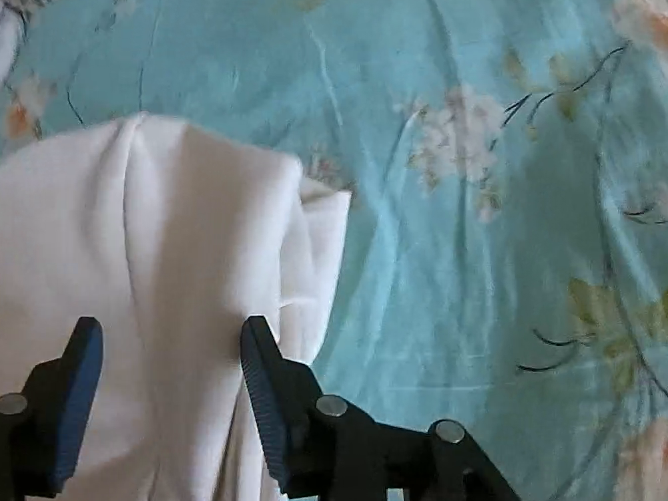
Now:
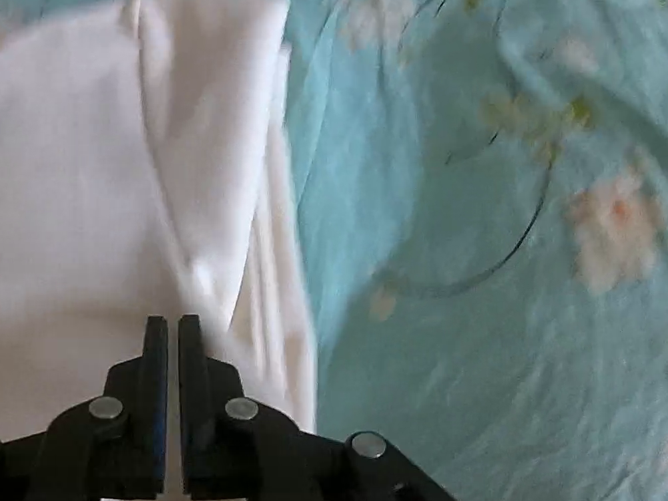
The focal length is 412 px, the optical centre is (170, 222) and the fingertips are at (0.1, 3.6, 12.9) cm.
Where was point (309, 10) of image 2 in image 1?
[377, 124]
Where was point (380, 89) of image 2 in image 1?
[456, 254]
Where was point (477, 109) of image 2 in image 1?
[563, 294]
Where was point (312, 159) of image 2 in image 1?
[365, 373]
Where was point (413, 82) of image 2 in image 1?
[494, 244]
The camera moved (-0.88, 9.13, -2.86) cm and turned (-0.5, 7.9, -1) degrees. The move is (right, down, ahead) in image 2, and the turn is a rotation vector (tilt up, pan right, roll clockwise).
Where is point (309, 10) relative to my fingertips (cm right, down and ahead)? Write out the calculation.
In image 1: (377, 124)
Lens distortion: too large to triangulate
Depth by eye ≈ 24.7 cm
Right of the camera ≈ 9.7 cm
Down from the camera ≈ -14.7 cm
Offset = (right, down, depth) - fingertips = (9.7, -14.7, 24.7) - (0.1, 3.6, 12.9) = (9.6, -18.3, 11.8) cm
Would closing now pinch that exact spot? no
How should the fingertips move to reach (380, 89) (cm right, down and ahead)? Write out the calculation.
In image 1: (456, 254)
Lens distortion: too large to triangulate
Depth by eye ≈ 20.1 cm
Right of the camera ≈ 11.8 cm
Down from the camera ≈ -7.4 cm
Offset = (right, down, depth) - fingertips = (11.8, -7.4, 20.1) - (0.1, 3.6, 12.9) = (11.7, -11.0, 7.2) cm
Would closing now pinch that exact spot? no
